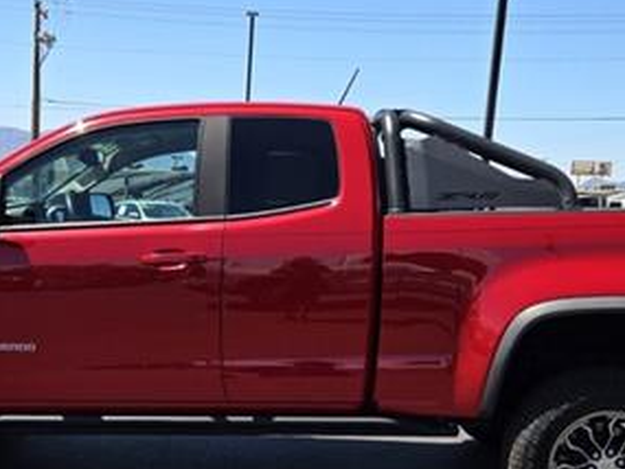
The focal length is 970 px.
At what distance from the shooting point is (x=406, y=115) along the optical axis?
4836 millimetres

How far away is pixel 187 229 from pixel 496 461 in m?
2.69

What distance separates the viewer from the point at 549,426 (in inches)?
171

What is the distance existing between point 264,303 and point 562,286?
4.30ft

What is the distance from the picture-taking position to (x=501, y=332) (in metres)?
4.29

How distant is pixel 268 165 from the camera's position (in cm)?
458

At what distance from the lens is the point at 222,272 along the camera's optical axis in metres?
4.37

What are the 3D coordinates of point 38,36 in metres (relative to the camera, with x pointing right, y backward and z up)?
(-13.01, -46.89, 9.34)

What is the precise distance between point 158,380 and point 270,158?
3.78 ft

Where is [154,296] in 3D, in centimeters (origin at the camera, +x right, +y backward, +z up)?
(-71, -437, -28)

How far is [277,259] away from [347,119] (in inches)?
31.0

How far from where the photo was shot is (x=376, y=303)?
4.38 m

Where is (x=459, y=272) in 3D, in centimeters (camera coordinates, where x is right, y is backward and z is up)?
(65, -436, -17)

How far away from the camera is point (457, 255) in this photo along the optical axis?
14.3ft

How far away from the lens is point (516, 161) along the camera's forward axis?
5.00 meters

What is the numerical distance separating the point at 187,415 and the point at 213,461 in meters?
1.29

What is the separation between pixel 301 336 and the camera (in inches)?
174

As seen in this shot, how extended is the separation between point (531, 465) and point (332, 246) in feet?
4.37
